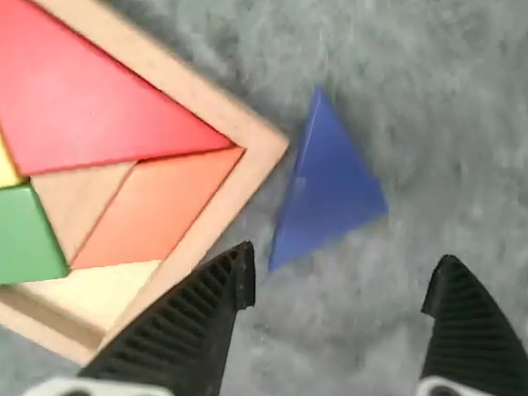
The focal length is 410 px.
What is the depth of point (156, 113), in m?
0.127
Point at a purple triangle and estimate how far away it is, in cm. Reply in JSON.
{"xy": [325, 187], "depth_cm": 13.7}
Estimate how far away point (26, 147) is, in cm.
13.3
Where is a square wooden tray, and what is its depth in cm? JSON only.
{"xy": [262, 143], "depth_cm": 13.2}
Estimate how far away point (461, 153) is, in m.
0.141
